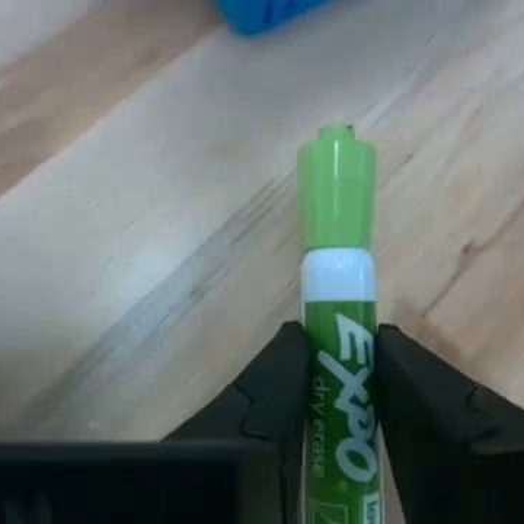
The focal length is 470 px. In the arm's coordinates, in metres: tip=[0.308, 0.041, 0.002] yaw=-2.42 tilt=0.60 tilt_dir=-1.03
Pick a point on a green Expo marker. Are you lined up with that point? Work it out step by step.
Green Expo marker: at (338, 291)
Going straight down, the gripper lands at: (343, 348)
Gap right in the image: about -0.003 m
Gap up in the image: about 0.010 m
Image right, in the arm's axes = (cos(yaw), sin(yaw)) = (cos(-2.42), sin(-2.42)) = (-0.751, -0.661)
Image up, in the arm's axes = (-sin(yaw), cos(yaw)) = (0.661, -0.751)
Move = gap right * image right + gap up * image up = -0.003 * (-0.751, -0.661) + 0.010 * (0.661, -0.751) = (0.009, -0.006) m
Target = tip + move = (0.308, 0.041) + (0.009, -0.006) = (0.317, 0.035) m
Distance to move = sqrt(0.009^2 + (-0.006)^2) = 0.011 m
Lined up (within 0.02 m)? 0.011 < 0.02, so yes
